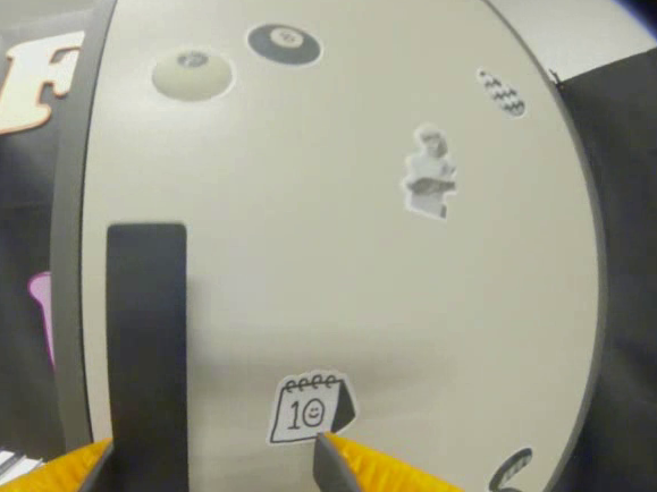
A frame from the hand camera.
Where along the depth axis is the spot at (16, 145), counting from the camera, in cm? 48.8 cm
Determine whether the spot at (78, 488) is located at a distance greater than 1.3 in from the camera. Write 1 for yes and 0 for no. 1
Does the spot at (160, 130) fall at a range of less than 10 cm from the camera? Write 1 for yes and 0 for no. 0
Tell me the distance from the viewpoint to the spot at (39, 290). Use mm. 469 mm
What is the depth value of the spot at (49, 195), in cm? 50.2 cm
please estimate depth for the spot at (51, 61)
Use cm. 52.4 cm
